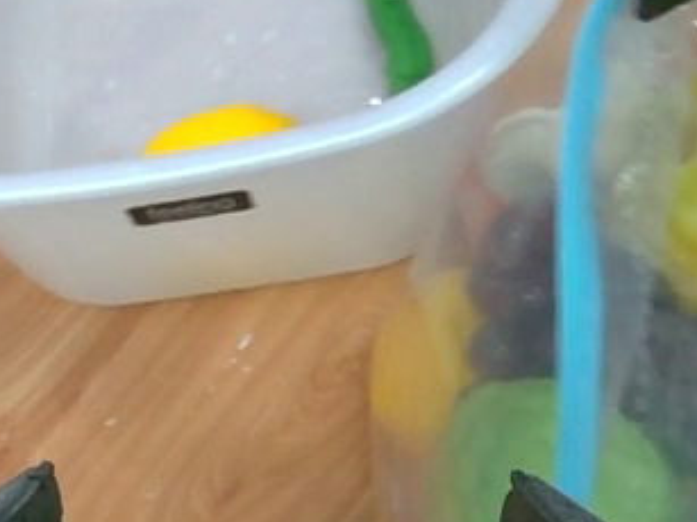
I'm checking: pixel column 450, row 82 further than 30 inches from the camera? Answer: No
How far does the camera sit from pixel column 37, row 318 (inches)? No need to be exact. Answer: Maybe 18 inches.
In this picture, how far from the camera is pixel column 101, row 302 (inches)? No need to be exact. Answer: Depth: 17 inches.
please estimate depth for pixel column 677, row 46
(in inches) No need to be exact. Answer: Its depth is about 11 inches.
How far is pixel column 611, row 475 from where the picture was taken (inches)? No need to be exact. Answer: I'd say 10 inches.
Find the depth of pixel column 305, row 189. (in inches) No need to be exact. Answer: Its depth is about 14 inches.
